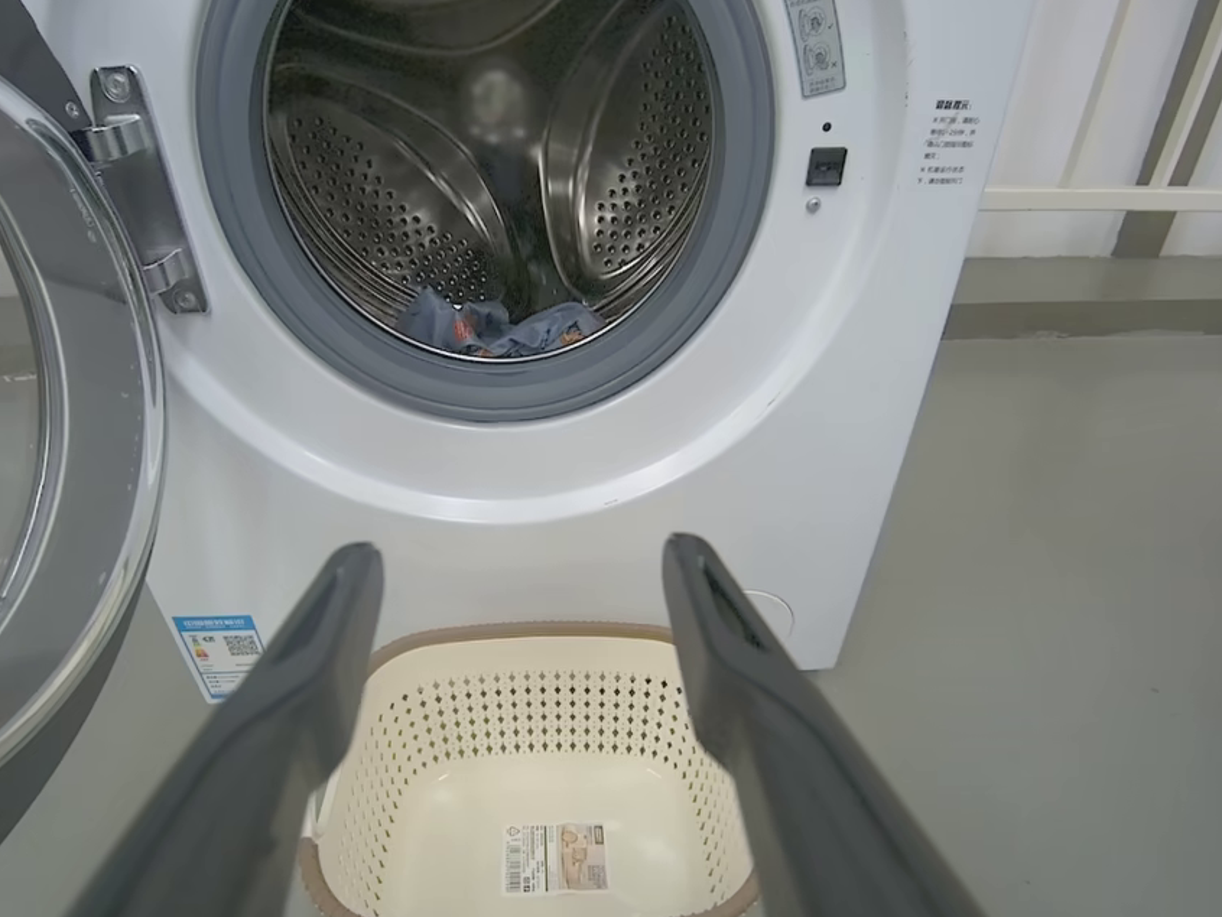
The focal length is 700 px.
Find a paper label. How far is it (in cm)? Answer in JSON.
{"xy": [553, 857], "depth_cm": 51.2}
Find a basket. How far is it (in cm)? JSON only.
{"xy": [522, 741], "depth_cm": 57.7}
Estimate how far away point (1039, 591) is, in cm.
71.8
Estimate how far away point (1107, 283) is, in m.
1.264
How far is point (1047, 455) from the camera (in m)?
0.921
